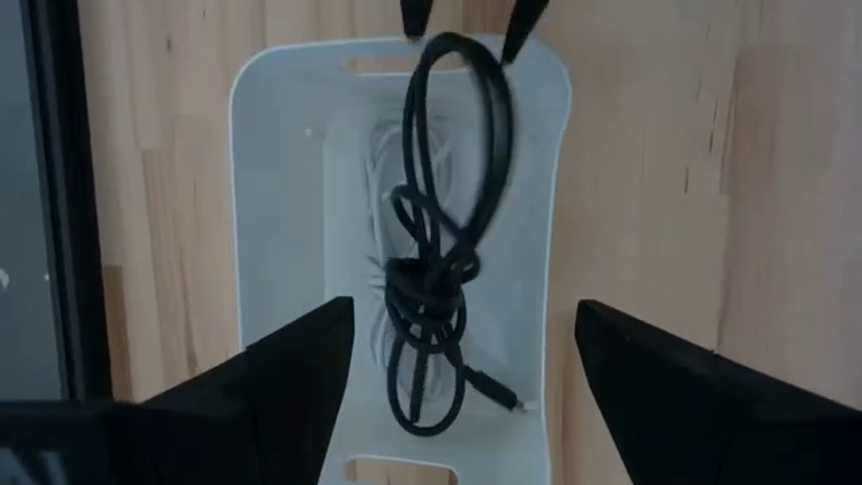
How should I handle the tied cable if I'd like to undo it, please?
Loosen the wrapped part gently and avoid pulling hard on the connector.
Approach-axis distance from fingertips to the pale coil seen at (381,173), please.
about 149 millimetres
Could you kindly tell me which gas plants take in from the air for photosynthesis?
Carbon dioxide
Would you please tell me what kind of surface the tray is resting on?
A light wooden surface
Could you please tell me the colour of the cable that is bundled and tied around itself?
Black
From the jaws, how far left or right is the pale coil seen at (381,173)?
40 millimetres left
